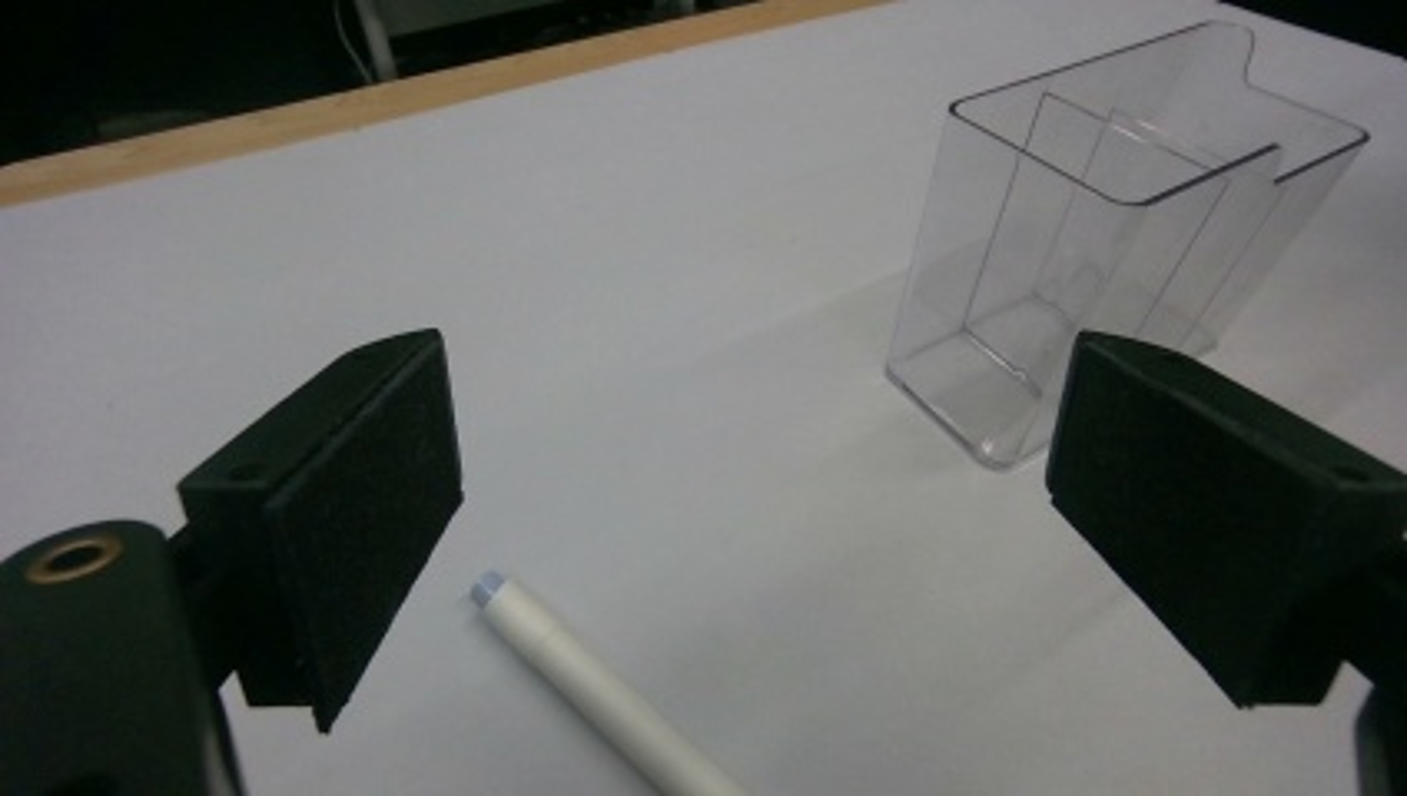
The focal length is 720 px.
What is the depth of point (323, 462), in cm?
6.7
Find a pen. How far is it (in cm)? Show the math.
Location: (598, 698)
Edge pixels: (583, 718), (619, 679)
Size in pixels = sqrt((619 - 583)**2 + (718 - 679)**2) = 53 px
Actual size ~ 1.3 cm
Distance = focal length * actual size / size in pixels = 720 * 1.3 / 53 = 17.7 cm
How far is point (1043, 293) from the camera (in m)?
0.197
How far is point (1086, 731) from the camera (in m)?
0.186
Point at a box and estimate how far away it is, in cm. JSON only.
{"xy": [1110, 250], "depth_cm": 17.6}
